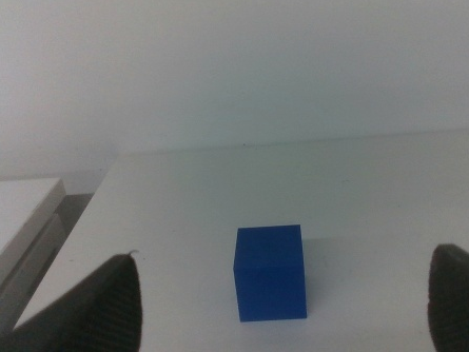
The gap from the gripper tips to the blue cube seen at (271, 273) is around 0.223m.
